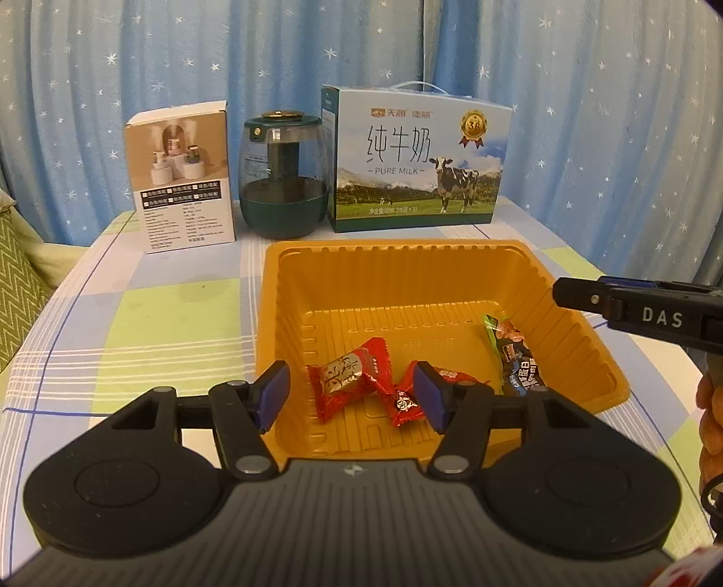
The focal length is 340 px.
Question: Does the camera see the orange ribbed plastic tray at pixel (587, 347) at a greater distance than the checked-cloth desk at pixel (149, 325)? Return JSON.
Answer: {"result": false}

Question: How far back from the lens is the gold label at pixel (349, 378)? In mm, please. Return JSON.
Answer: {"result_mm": 233}

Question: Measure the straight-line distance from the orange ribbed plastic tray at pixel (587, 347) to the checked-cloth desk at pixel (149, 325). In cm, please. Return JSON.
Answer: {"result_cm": 41.3}

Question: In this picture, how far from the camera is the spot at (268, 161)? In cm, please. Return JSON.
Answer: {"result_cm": 39.3}

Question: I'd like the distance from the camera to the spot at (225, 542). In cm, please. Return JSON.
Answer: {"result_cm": 3.8}

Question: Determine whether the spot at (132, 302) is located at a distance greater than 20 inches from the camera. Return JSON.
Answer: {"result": false}

